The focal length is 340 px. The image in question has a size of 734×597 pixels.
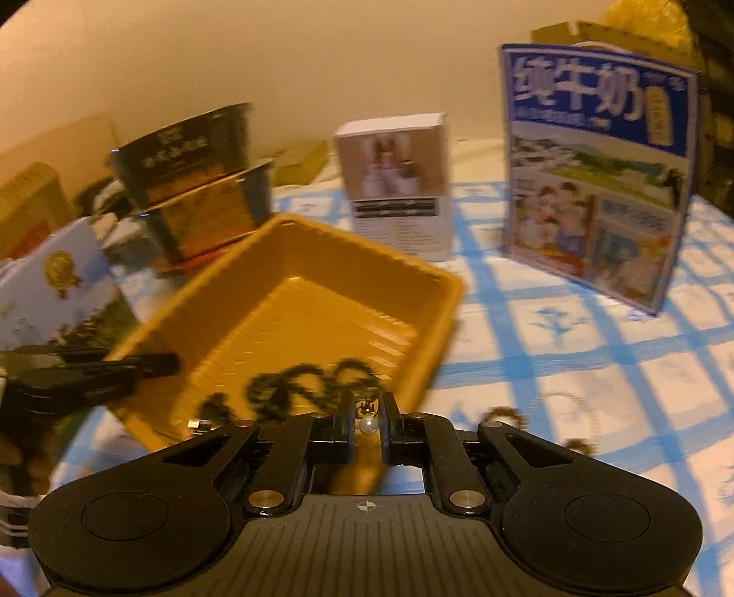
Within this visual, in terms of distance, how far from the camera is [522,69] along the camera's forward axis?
0.888 ft

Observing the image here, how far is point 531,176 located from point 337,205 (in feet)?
1.434

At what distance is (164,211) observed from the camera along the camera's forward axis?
345mm

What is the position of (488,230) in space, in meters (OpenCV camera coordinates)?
(0.191, -0.136, 0.500)

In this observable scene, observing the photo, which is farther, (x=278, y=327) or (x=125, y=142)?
(x=125, y=142)

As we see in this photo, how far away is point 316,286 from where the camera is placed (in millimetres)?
381

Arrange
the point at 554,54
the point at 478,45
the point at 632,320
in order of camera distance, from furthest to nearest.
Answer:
1. the point at 478,45
2. the point at 632,320
3. the point at 554,54

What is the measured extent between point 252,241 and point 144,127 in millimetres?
1287

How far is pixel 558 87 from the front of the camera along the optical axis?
254 millimetres

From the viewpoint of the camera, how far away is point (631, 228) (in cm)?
27.5

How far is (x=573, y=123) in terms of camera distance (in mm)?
267

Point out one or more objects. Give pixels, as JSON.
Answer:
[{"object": "pearl earring", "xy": [368, 424]}]

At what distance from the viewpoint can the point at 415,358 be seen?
0.845ft

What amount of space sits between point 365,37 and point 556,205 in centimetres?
98.4

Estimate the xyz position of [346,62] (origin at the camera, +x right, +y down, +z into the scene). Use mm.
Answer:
(-67, -863, 926)

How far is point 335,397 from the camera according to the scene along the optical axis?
0.279 m

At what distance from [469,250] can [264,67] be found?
3.418ft

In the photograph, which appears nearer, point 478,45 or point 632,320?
point 632,320
